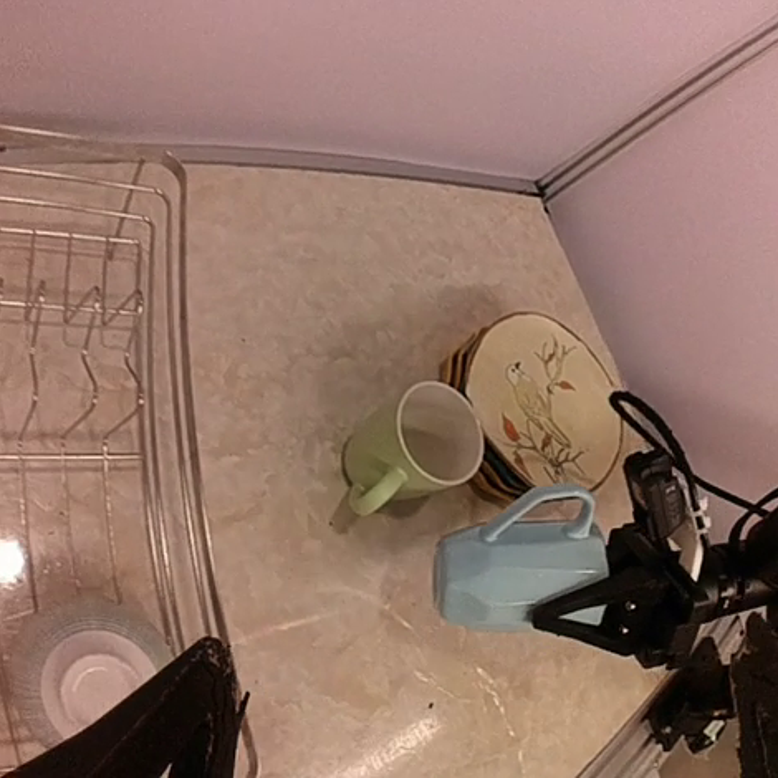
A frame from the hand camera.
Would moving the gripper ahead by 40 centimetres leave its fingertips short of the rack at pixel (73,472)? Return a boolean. False
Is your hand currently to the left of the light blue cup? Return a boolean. True
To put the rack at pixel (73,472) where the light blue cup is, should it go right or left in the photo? right
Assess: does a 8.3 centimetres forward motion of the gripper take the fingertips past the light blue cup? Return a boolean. False
